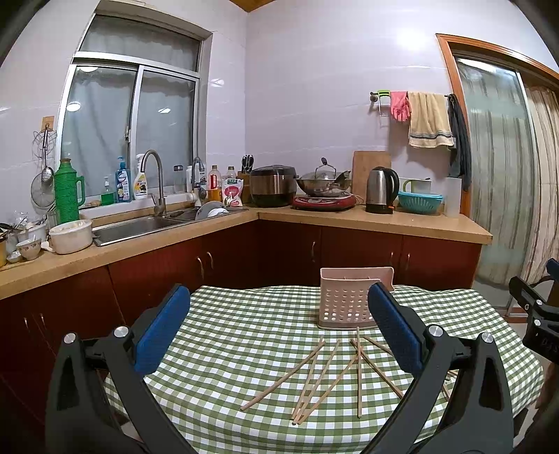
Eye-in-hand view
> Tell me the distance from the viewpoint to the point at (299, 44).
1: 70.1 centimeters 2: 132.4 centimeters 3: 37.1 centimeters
2
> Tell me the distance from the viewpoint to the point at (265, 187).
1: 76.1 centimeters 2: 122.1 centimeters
2
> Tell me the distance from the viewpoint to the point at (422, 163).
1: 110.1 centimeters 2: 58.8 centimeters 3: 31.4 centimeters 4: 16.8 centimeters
1
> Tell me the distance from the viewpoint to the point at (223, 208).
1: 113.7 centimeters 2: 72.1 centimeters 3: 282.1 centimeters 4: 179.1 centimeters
1
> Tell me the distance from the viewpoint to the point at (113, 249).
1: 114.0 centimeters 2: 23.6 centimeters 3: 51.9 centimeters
3
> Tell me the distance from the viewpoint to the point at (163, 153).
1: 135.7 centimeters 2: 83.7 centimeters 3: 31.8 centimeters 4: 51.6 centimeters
1
